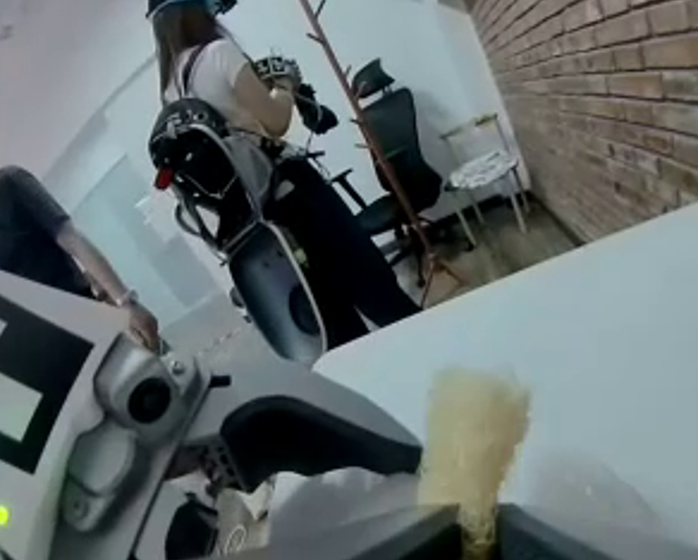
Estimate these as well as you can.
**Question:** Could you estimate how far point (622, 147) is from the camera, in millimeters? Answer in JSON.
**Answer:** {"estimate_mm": 709}

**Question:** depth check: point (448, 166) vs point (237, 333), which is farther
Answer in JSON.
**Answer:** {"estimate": "point (237, 333)"}

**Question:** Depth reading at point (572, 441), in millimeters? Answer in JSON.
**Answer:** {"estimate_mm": 134}

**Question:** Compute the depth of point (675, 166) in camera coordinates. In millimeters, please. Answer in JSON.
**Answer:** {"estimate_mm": 506}

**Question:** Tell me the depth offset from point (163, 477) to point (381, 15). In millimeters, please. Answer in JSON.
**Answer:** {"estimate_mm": 1962}

